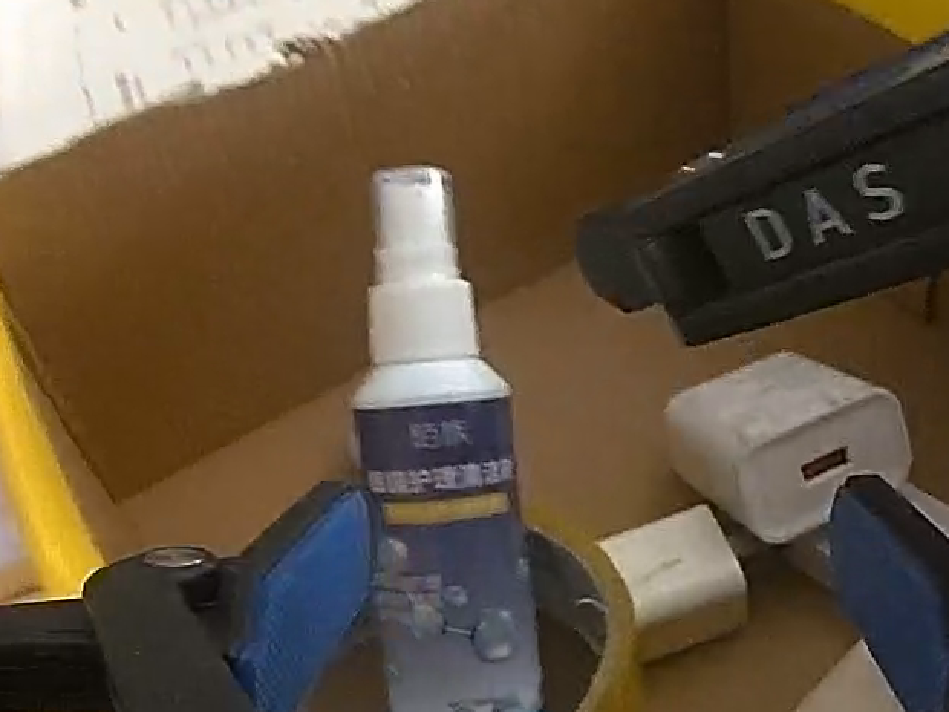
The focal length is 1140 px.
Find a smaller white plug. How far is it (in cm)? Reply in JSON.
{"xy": [677, 581], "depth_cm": 25.3}
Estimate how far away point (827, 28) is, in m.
0.31
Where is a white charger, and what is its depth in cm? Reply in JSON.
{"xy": [784, 443], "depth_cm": 25.7}
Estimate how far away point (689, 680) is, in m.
0.26
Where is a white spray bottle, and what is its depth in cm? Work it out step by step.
Position in the image: (435, 397)
Endpoints: (359, 475), (514, 458)
Span in pixels = √((514 − 359)² + (475 − 458)²) = 156 px
Physical span ≈ 3.2 cm
Depth = focal length × physical span / span in pixels = 1140 × 3.2 / 156 = 23.4 cm
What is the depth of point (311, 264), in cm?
31.0
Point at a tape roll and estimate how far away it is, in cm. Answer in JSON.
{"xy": [600, 688], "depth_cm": 21.5}
